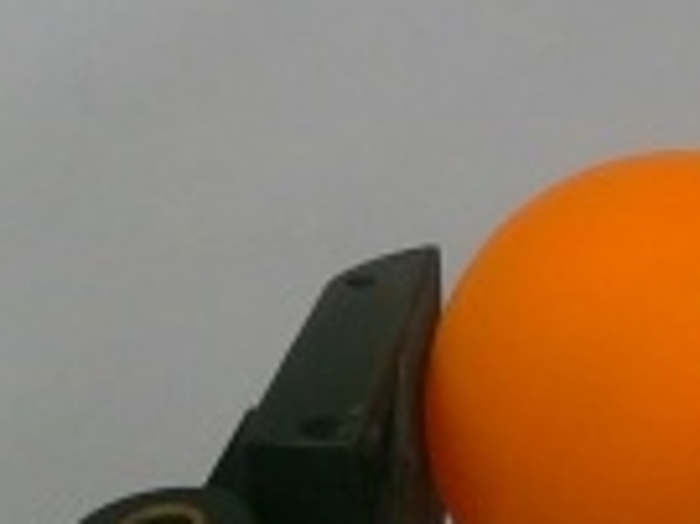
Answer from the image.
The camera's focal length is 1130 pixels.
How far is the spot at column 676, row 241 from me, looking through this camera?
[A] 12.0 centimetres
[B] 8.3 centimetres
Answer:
B
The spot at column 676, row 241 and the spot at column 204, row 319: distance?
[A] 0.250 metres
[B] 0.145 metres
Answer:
B
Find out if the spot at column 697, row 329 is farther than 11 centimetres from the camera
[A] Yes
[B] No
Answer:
B
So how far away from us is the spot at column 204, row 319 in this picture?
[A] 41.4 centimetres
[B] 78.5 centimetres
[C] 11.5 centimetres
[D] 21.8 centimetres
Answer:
D
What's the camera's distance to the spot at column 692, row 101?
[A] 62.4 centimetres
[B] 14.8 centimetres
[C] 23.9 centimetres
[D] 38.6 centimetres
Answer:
C
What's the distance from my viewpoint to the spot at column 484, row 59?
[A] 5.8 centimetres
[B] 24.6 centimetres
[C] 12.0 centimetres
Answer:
B
